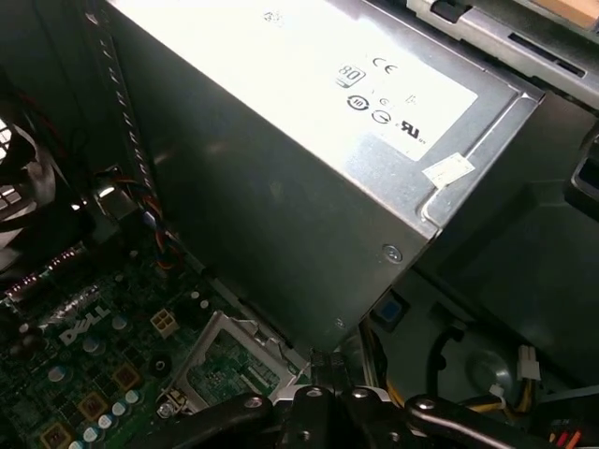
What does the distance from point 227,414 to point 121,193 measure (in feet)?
0.53

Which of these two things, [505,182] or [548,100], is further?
[505,182]

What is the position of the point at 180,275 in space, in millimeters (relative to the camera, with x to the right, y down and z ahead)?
(-71, 27, 221)

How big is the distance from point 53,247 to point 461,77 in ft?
0.59

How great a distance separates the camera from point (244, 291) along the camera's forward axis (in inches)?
8.62

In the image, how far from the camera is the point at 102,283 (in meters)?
0.21

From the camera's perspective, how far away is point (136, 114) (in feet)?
0.53

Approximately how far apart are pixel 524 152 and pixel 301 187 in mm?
109

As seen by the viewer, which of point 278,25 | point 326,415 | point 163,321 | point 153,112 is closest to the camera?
point 326,415

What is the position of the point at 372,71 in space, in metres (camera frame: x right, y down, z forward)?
(0.024, -0.051, 0.119)

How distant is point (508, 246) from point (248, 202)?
0.453ft

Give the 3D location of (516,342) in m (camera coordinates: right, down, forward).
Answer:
(0.135, 0.071, 0.229)

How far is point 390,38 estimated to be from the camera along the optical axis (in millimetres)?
131

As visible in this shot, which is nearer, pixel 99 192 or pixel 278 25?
pixel 278 25

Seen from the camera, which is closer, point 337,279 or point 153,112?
point 337,279

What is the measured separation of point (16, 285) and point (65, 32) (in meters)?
0.14

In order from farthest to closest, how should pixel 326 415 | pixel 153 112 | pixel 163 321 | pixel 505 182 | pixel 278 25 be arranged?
pixel 163 321 > pixel 505 182 > pixel 153 112 > pixel 278 25 > pixel 326 415

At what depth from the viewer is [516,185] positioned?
0.17 metres

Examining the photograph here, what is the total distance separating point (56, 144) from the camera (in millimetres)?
133

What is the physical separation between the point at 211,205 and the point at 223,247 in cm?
3.2

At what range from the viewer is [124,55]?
0.14m

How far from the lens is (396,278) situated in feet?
0.35

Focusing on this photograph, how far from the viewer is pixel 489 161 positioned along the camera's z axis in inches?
4.12
